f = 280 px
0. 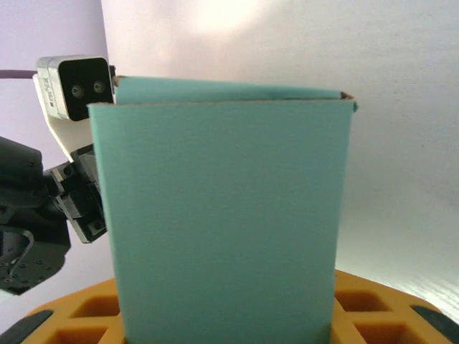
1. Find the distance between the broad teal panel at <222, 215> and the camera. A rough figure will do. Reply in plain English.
Roughly 5 cm.
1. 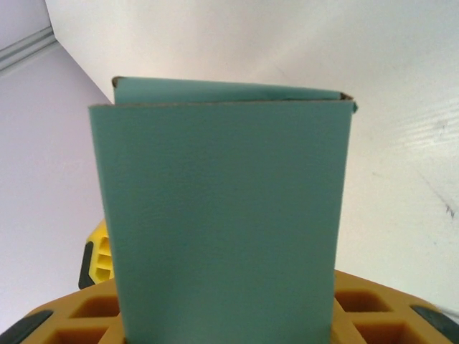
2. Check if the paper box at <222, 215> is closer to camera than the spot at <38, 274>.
Yes.
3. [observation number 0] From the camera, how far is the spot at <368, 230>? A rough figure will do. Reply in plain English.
I'd estimate 13 cm.
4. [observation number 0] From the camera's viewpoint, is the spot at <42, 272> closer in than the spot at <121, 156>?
No.
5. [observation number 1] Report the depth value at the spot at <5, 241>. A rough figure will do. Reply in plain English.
Around 62 cm.
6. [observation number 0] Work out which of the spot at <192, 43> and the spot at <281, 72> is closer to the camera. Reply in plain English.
Should be the spot at <281, 72>.
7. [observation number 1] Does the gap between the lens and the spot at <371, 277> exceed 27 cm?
Yes.
